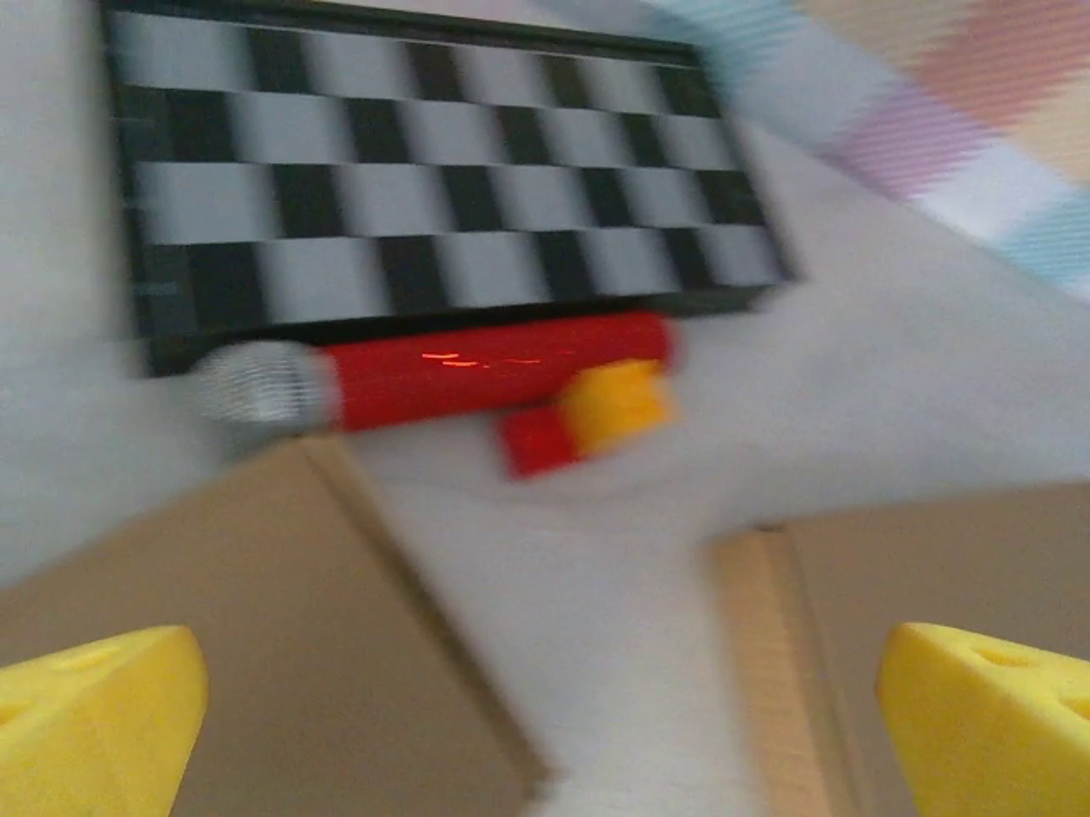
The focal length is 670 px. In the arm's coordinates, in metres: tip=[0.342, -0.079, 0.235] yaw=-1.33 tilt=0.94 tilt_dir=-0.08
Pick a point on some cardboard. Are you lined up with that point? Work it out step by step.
Cardboard: at (353, 707)
Where the gripper would land if it went straight down: (351, 691)
Offset right in the picture ≈ 0.002 m
Offset up in the picture ≈ -0.006 m
Picture right, in the arm's axes = (cos(yaw), sin(yaw)) = (cos(-1.33), sin(-1.33)) = (0.238, -0.971)
Picture up, in the arm's axes = (-sin(yaw), cos(yaw)) = (0.971, 0.238)
Move = offset right × picture right + offset up × picture up = 0.002 × (0.238, -0.971) + (-0.006) × (0.971, 0.238) = (-0.005, -0.003) m
Goal = tip + move = (0.342, -0.079) + (-0.005, -0.003) = (0.337, -0.082) m
Length of the move = √((-0.005)² + (-0.003)²) = 0.006 m
Lined up (within 0.02 m)? 0.006 < 0.02, so yes
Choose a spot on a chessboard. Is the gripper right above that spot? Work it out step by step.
Chessboard: at (343, 171)
Where the gripper would land if it went straight down: (351, 691)
Offset right in the picture ≈ -0.026 m
Offset up in the picture ≈ 0.224 m
Picture right, in the arm's axes = (cos(yaw), sin(yaw)) = (cos(-1.33), sin(-1.33)) = (0.238, -0.971)
Picture up, in the arm's axes = (-sin(yaw), cos(yaw)) = (0.971, 0.238)
Move = offset right × picture right + offset up × picture up = -0.026 × (0.238, -0.971) + 0.224 × (0.971, 0.238) = (0.211, 0.079) m
Goal = tip + move = (0.342, -0.079) + (0.211, 0.079) = (0.553, 0.000) m
Length of the move = √(0.211² + 0.079²) = 0.225 m
Lined up (within 0.02 m)? 0.225 ≥ 0.02, so no
